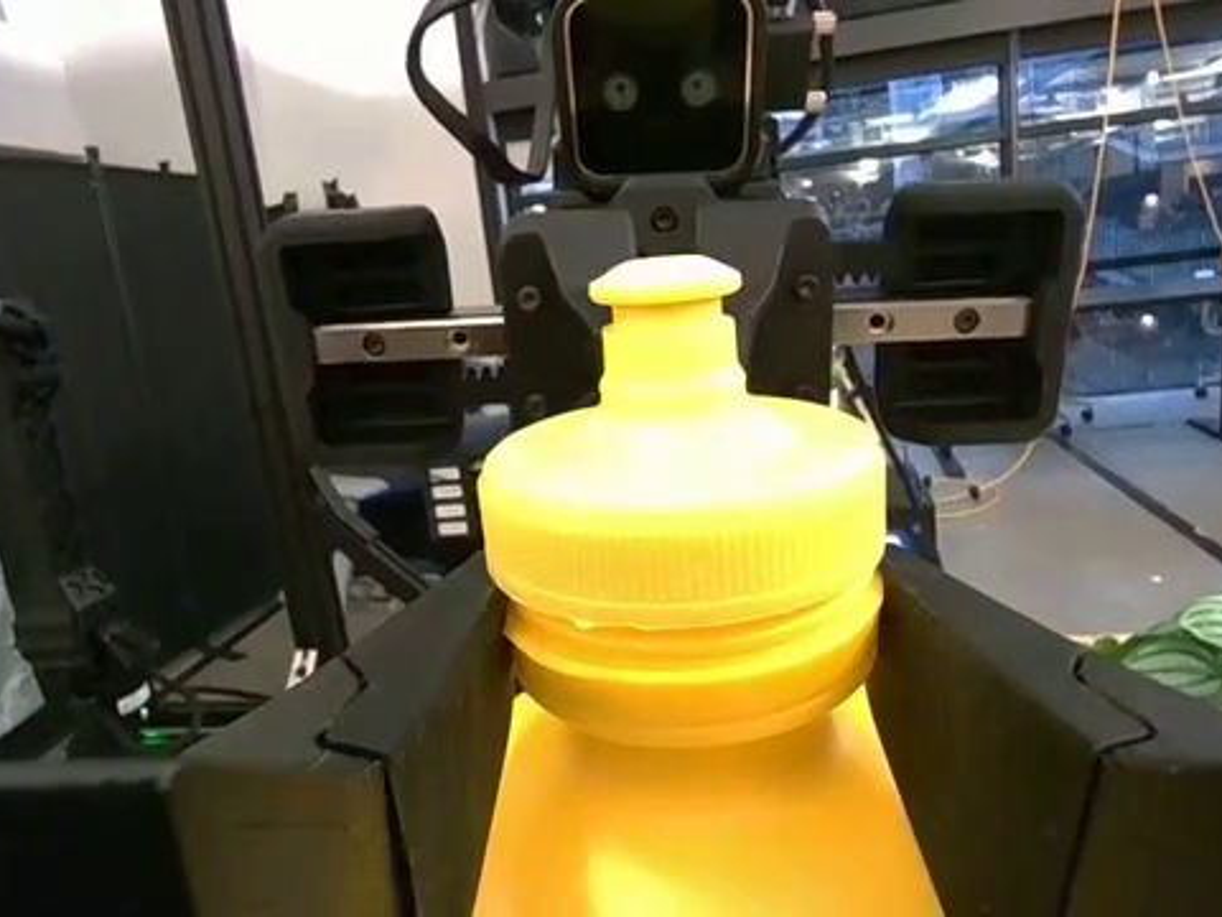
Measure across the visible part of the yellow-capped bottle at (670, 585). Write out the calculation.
Actual span ≈ 4.1 cm
Edges: (500, 585), (879, 585)
Span in pixels = 879 - 500 = 379 px
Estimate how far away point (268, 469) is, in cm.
65.8
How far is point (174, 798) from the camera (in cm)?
3.7
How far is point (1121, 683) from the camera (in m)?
0.07
